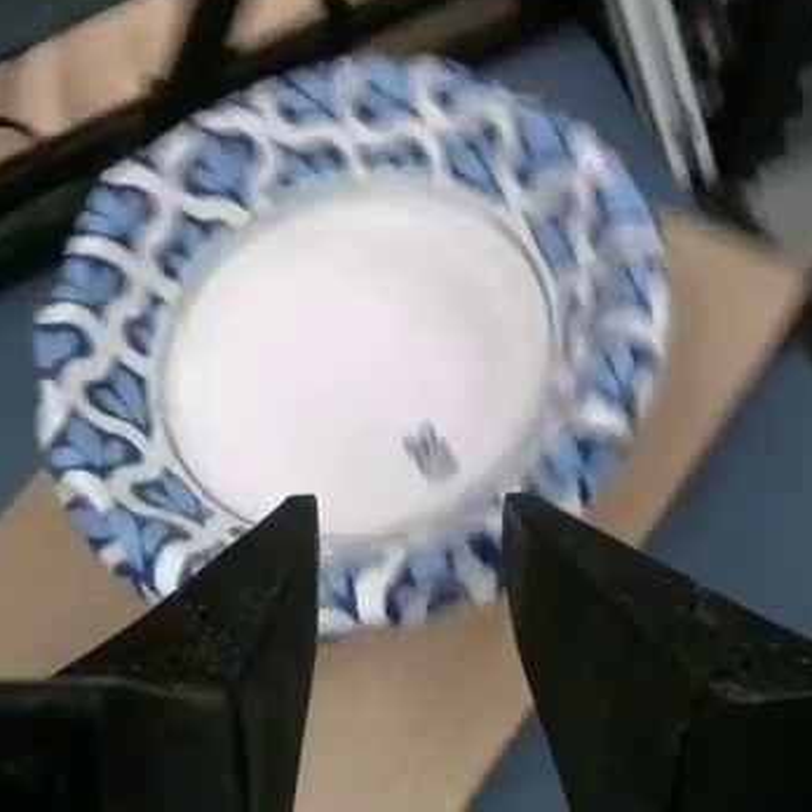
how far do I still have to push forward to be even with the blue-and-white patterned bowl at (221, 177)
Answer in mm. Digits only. 175
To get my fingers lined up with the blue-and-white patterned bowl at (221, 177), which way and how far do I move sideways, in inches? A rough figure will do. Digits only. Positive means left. +2
